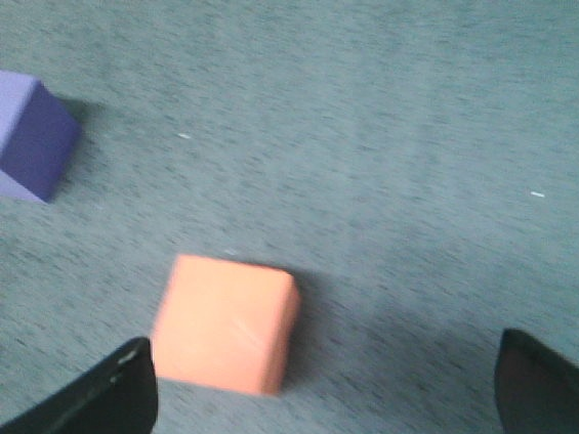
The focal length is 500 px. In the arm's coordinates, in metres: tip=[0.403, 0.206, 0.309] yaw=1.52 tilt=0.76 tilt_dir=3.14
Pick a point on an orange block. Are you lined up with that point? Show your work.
Orange block: at (226, 316)
Going straight down, the gripper lands at: (351, 419)
Offset right in the picture ~ -0.059 m
Offset up in the picture ~ 0.045 m
Picture right, in the arm's axes = (cos(yaw), sin(yaw)) = (cos(1.52), sin(1.52)) = (0.051, 0.999)
Picture up, in the arm's axes = (-sin(yaw), cos(yaw)) = (-0.999, 0.051)
Move = offset right * picture right + offset up * picture up = -0.059 * (0.051, 0.999) + 0.045 * (-0.999, 0.051) = (-0.048, -0.057) m
New position = tip + move = (0.403, 0.206) + (-0.048, -0.057) = (0.355, 0.149) m
Distance to move = sqrt((-0.048)**2 + (-0.057)**2) = 0.075 m
Lined up (within 0.02 m)? 0.075 >= 0.02, so no
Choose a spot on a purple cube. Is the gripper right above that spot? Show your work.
Purple cube: at (39, 133)
Going straight down, the gripper lands at: (351, 419)
Offset right in the picture ~ -0.186 m
Offset up in the picture ~ 0.166 m
Picture right, in the arm's axes = (cos(yaw), sin(yaw)) = (cos(1.52), sin(1.52)) = (0.051, 0.999)
Picture up, in the arm's axes = (-sin(yaw), cos(yaw)) = (-0.999, 0.051)
Move = offset right * picture right + offset up * picture up = -0.186 * (0.051, 0.999) + 0.166 * (-0.999, 0.051) = (-0.175, -0.177) m
New position = tip + move = (0.403, 0.206) + (-0.175, -0.177) = (0.228, 0.029) m
Distance to move = sqrt((-0.175)**2 + (-0.177)**2) = 0.249 m
Lined up (within 0.02 m)? 0.249 >= 0.02, so no
